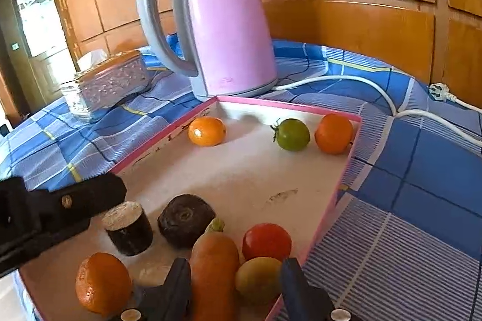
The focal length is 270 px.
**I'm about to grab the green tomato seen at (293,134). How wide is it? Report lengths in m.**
0.034

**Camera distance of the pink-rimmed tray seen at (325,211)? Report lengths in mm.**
156

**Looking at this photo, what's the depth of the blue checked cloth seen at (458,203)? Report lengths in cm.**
18.2

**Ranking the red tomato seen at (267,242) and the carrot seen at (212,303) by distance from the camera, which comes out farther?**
red tomato

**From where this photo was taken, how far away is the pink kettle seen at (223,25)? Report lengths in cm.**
30.9

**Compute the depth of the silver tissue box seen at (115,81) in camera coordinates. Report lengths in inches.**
18.3

